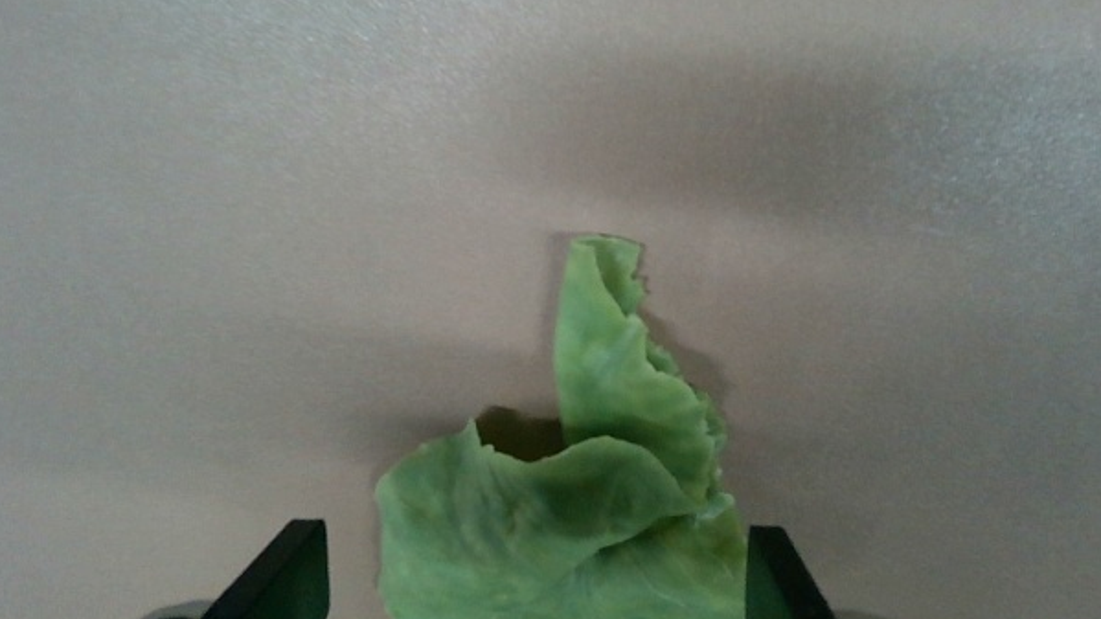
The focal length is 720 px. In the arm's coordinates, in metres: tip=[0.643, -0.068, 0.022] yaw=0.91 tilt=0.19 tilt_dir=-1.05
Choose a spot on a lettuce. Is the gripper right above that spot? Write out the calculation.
Lettuce: pixel (563, 581)
Going straight down, the gripper lands at: (542, 540)
Error right in the picture ~ 0.003 m
Error up in the picture ~ -0.019 m
Picture right, in the arm's axes = (cos(yaw), sin(yaw)) = (cos(0.91), sin(0.91)) = (0.614, 0.790)
Picture up, in the arm's axes = (-sin(yaw), cos(yaw)) = (-0.790, 0.614)
Move = error right * picture right + error up * picture up = 0.003 * (0.614, 0.790) + (-0.019) * (-0.790, 0.614) = (0.017, -0.009) m
Goal = tip + move = (0.643, -0.068) + (0.017, -0.009) = (0.660, -0.077) m
Distance to move = sqrt(0.017**2 + (-0.009)**2) = 0.019 m
Lined up (within 0.02 m)? 0.019 < 0.02, so yes
